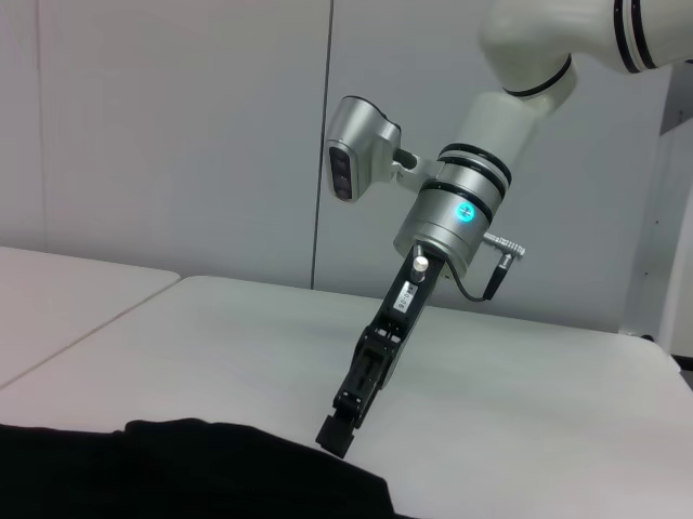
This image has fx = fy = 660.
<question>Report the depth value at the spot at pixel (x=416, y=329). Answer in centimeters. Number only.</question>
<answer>73.4</answer>
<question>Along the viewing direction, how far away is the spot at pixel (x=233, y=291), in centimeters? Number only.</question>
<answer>80.9</answer>
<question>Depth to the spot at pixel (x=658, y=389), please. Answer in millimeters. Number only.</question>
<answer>631</answer>
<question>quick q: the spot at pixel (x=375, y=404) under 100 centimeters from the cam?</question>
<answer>yes</answer>
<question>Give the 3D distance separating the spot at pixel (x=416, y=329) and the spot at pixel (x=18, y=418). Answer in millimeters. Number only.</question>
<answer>407</answer>
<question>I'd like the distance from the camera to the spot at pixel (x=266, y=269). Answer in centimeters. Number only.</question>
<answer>85.7</answer>
